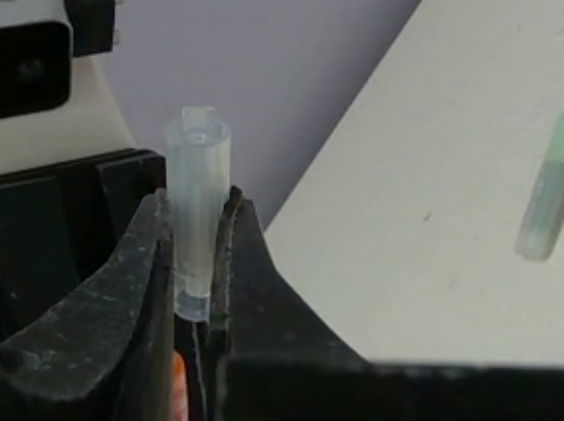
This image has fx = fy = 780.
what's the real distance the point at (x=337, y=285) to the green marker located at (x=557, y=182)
Measured point to point, the point at (x=337, y=285) and the green marker located at (x=557, y=182) are 0.237 m apart.
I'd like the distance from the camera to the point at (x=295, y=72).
The depth of the point at (x=295, y=72) is 0.895 m.
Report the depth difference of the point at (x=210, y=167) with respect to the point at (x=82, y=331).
The point at (x=210, y=167) is farther from the camera than the point at (x=82, y=331) by 0.047 m.
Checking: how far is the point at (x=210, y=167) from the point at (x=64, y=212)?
A string stretched from the point at (x=210, y=167) to the point at (x=64, y=212) would measure 0.100 m.
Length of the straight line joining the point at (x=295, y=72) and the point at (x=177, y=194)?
Between the point at (x=295, y=72) and the point at (x=177, y=194), the distance is 0.777 m.
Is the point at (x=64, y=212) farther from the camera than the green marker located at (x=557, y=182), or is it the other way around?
Of the pair the point at (x=64, y=212) and the green marker located at (x=557, y=182), the one farther out is the green marker located at (x=557, y=182).
